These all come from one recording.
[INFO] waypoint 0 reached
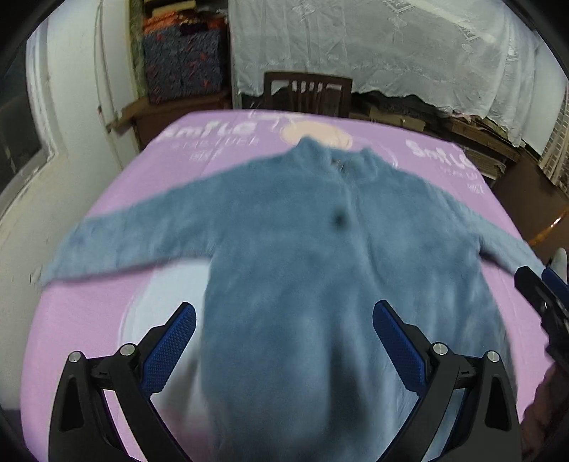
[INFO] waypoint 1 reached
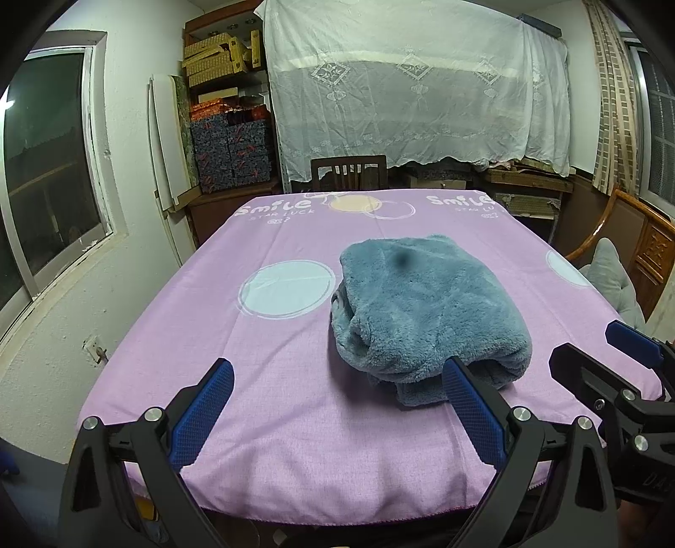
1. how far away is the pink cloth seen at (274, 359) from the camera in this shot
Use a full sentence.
The pink cloth seen at (274, 359) lies at roughly 27.9 centimetres from the camera.
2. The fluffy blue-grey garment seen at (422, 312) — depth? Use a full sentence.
The camera is separated from the fluffy blue-grey garment seen at (422, 312) by 21.6 centimetres.
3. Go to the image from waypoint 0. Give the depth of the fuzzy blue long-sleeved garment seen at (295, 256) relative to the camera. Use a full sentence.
The fuzzy blue long-sleeved garment seen at (295, 256) lies at roughly 20.4 centimetres from the camera.
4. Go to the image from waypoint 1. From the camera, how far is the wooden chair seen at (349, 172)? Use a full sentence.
The wooden chair seen at (349, 172) lies at roughly 108.3 centimetres from the camera.
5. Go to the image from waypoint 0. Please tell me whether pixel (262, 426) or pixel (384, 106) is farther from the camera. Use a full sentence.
Depth comparison of pixel (262, 426) and pixel (384, 106): the farther is pixel (384, 106).
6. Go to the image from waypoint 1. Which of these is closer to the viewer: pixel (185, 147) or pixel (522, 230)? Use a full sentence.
From the camera's viewpoint, the closer of pixel (185, 147) and pixel (522, 230) is pixel (522, 230).
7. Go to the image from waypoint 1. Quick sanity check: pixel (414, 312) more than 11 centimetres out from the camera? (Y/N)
Y.
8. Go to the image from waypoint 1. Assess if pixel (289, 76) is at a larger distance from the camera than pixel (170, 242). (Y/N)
N.
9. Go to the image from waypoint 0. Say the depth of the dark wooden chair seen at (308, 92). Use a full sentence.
The dark wooden chair seen at (308, 92) has a depth from the camera of 71.5 centimetres.
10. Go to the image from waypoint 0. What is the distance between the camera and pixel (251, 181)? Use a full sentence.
The camera is separated from pixel (251, 181) by 27.3 centimetres.
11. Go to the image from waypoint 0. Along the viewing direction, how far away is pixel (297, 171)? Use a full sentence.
Pixel (297, 171) lies at roughly 28.8 centimetres from the camera.
